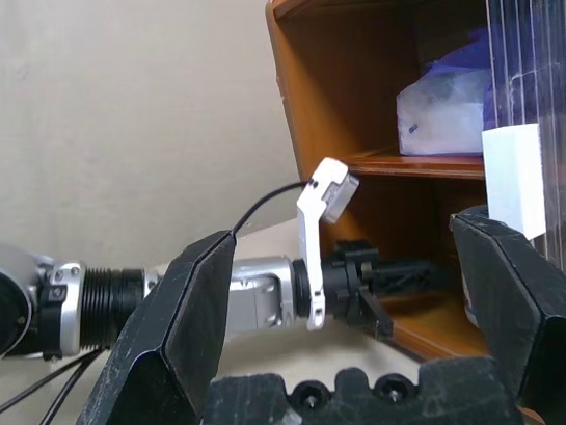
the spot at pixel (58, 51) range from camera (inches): 31.6
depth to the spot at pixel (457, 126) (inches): 10.4
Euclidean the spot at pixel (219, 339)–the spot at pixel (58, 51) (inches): 35.3
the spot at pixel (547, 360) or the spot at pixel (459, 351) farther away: spot at pixel (459, 351)
